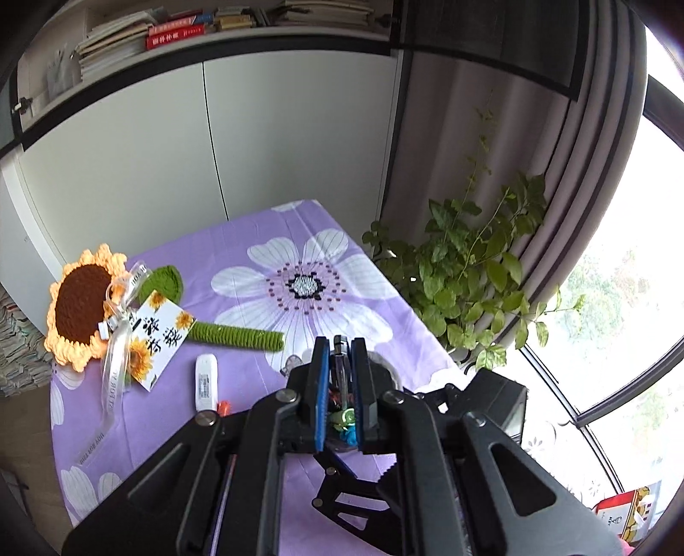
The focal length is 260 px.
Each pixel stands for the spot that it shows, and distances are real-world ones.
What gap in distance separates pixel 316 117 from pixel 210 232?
40.8cm

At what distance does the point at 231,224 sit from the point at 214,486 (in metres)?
0.458

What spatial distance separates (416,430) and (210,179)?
2.192 ft

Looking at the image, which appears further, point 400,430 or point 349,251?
point 349,251

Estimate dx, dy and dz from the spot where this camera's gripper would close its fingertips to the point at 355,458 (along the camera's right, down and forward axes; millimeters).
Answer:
(12, 139, 82)

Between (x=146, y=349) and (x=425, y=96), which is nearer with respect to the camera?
(x=146, y=349)

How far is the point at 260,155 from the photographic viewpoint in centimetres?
58.6

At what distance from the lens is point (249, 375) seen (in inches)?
10.48

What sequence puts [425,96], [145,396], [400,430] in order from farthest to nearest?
[425,96]
[145,396]
[400,430]

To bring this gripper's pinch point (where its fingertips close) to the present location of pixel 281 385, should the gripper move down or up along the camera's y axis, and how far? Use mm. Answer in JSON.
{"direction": "down", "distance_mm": 80}

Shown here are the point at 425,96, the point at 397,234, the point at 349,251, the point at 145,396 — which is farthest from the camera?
the point at 397,234

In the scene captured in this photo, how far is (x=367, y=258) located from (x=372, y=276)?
36mm

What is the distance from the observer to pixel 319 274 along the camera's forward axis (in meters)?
0.375

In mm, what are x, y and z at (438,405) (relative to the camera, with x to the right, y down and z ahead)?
(77, 101, 184)

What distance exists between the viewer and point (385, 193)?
95.3 centimetres

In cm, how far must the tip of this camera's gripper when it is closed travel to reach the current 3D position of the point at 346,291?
22.7

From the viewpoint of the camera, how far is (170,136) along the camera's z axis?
42.2cm

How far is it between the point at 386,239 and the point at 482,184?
0.299 meters

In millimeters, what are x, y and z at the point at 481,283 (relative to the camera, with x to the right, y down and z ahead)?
(361, 11, 620)

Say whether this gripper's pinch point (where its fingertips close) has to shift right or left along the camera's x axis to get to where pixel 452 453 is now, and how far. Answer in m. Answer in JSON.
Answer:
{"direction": "right", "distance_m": 0.035}

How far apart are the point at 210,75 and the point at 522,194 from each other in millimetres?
742

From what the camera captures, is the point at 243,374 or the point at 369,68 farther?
the point at 369,68

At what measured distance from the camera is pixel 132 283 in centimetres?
27.2

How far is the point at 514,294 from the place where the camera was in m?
0.549

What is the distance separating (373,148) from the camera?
745mm

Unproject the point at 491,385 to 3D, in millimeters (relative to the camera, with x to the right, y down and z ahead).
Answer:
(71, 50, 104)

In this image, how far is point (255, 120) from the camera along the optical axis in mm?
513
